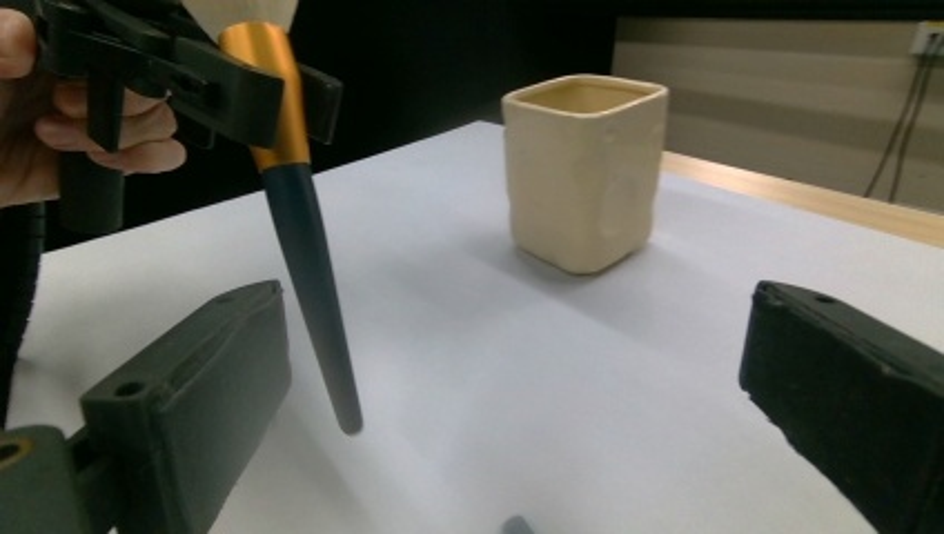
| closer one (the cream cup, the dark handle) | dark handle |
| the cream cup span across (centimeters) | 9.5 |
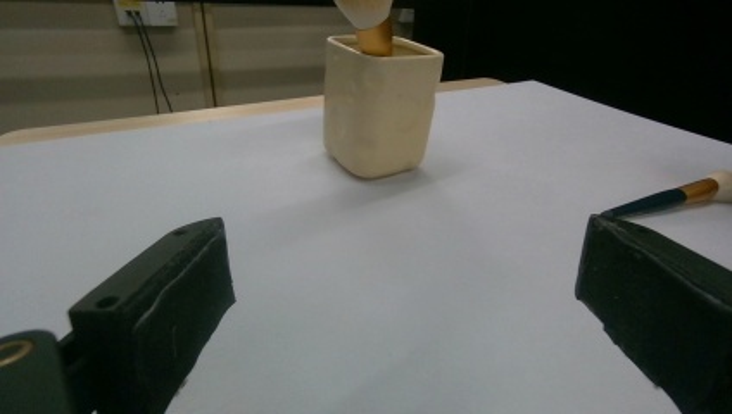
| the cream square cup span across (centimeters) | 9.6 |
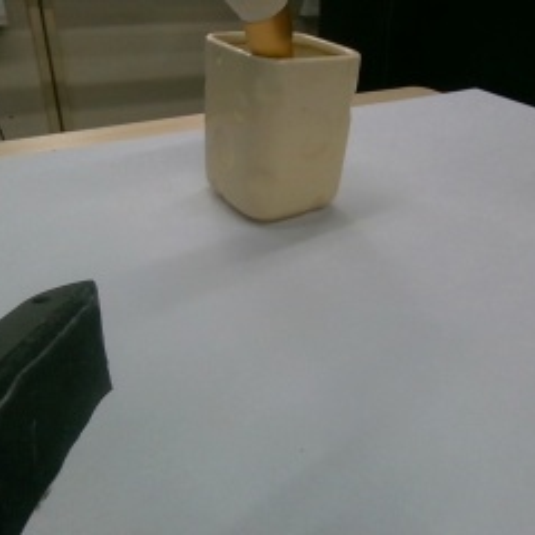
| the cup span across (centimeters) | 9.6 |
